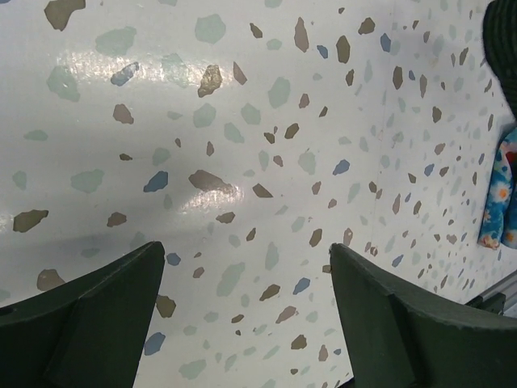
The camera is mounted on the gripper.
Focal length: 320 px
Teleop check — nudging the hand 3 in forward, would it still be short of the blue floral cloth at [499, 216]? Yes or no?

Yes

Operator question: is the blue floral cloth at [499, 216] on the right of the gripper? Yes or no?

Yes

